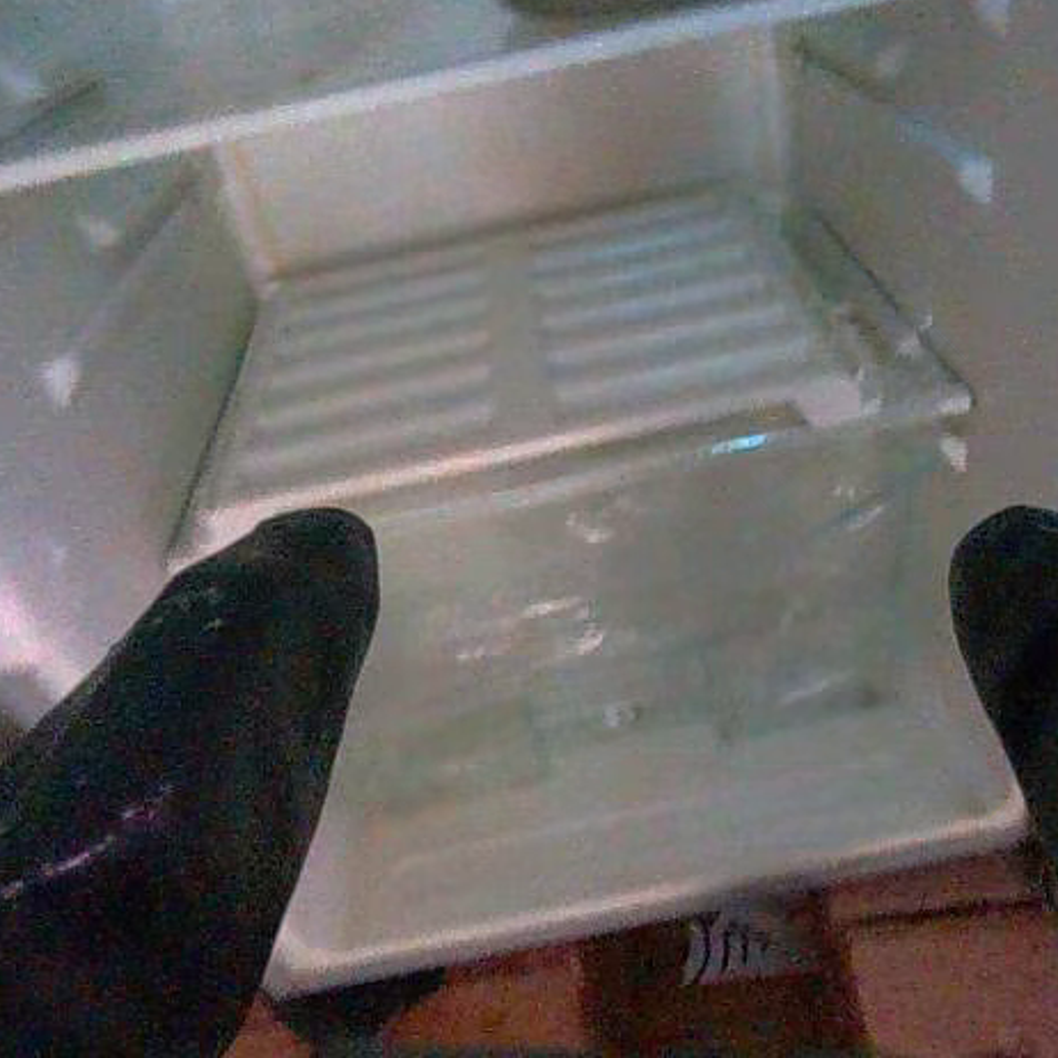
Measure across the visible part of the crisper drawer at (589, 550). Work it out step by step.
Real size ~ 40.1 cm
Edges: (523, 229), (664, 913)
Size in the image = sqrt((664 - 523)**2 + (913 - 229)**2) = 698 px
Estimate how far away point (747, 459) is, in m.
0.43
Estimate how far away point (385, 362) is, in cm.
47.9
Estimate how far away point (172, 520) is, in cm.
42.8
